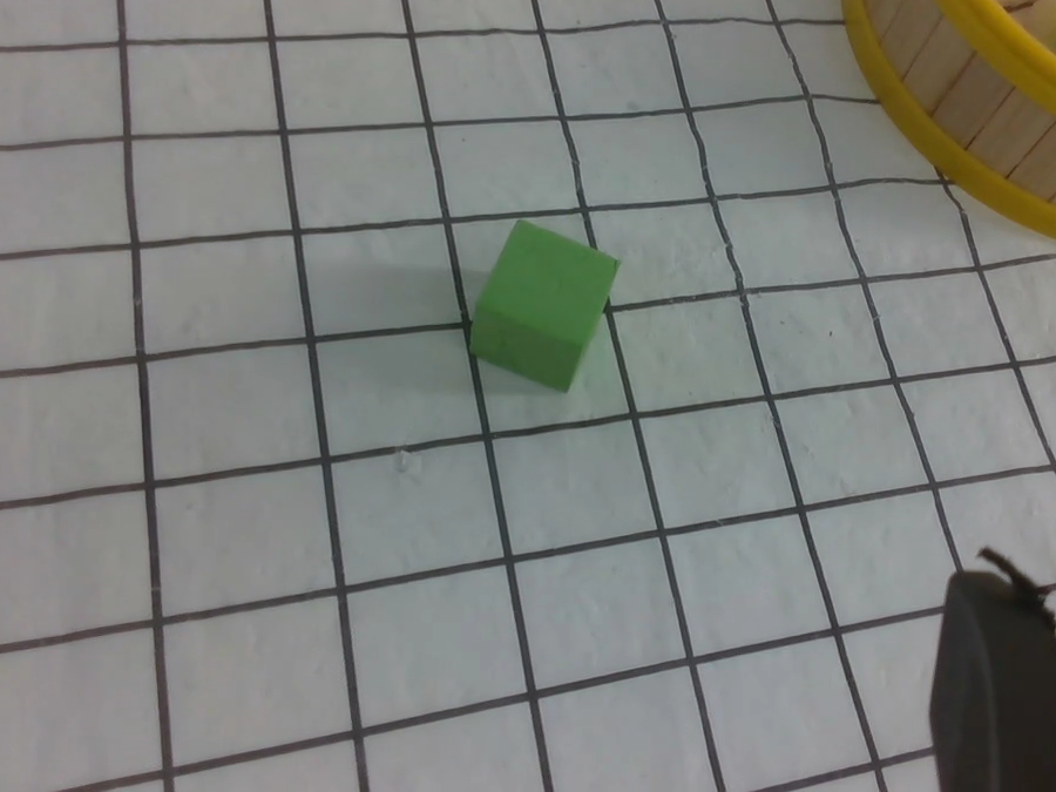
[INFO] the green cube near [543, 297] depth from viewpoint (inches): 12.4
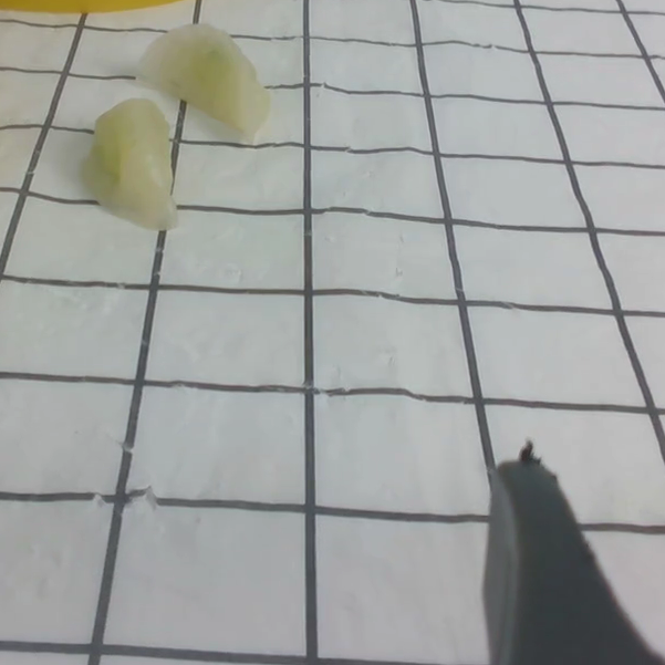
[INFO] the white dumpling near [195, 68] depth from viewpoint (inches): 14.9
